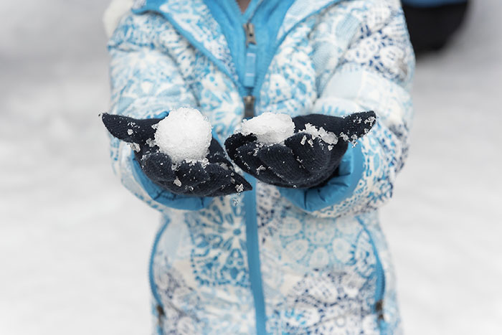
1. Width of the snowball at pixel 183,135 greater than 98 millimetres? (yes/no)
no
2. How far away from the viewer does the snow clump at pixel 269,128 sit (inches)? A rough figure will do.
around 40 inches
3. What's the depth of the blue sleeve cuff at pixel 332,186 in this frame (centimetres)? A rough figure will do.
around 109 centimetres
